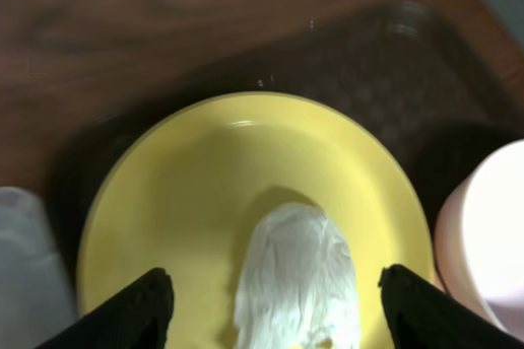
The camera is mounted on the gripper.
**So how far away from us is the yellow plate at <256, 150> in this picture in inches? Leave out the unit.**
8.4

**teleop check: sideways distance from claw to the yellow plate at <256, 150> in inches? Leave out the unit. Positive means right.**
-0.4

